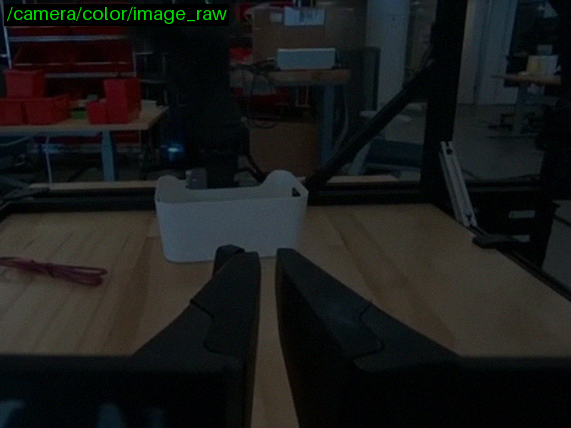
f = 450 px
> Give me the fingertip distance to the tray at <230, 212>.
About 17.3 inches
